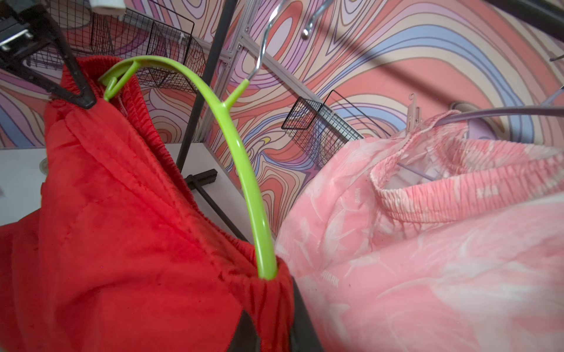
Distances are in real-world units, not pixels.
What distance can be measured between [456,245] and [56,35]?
403 mm

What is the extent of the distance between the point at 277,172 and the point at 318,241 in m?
0.432

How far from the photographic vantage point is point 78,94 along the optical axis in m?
0.225

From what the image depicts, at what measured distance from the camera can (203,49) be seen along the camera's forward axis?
0.695m

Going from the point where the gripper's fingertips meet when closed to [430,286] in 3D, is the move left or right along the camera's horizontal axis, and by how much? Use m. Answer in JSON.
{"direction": "right", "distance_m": 0.127}

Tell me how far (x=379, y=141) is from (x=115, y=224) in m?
0.428

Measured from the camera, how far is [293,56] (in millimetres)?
676

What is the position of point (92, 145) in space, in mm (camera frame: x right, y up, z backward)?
(-185, 29, -203)

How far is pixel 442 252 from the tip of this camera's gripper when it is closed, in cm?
14.7

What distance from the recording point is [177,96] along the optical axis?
0.773 m

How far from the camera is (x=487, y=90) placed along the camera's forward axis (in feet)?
1.402

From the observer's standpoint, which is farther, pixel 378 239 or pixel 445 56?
pixel 445 56

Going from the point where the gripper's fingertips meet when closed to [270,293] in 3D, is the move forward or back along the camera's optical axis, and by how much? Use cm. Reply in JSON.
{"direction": "back", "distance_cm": 2.3}

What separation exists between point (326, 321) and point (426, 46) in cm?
60.1

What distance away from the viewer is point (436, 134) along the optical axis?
30.0 cm

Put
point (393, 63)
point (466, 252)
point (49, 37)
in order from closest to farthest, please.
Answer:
point (466, 252)
point (49, 37)
point (393, 63)

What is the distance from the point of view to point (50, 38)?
0.196 metres

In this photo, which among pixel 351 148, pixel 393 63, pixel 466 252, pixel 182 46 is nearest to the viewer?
pixel 466 252

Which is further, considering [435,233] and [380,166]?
[380,166]

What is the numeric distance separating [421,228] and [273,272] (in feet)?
0.712

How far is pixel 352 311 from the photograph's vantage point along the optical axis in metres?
0.194

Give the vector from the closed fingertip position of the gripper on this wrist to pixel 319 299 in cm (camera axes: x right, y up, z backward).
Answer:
(5.2, -7.9, -12.7)

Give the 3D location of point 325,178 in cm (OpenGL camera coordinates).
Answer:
(10.8, -0.4, -40.6)

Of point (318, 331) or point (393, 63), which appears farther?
point (393, 63)

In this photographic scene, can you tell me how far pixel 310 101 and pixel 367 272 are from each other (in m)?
0.548

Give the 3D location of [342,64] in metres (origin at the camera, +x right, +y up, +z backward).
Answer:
(0.212, 0.313, -0.592)

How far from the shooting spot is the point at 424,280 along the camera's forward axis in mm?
163
